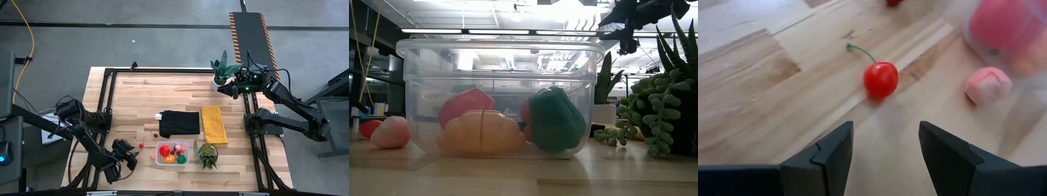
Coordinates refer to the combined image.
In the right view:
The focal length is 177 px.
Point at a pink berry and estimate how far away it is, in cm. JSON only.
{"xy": [986, 86], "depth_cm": 13.5}
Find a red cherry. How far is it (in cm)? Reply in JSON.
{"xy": [880, 80], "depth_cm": 11.8}
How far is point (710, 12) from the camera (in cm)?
11.7
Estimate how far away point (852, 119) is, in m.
0.118
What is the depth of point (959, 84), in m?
0.155
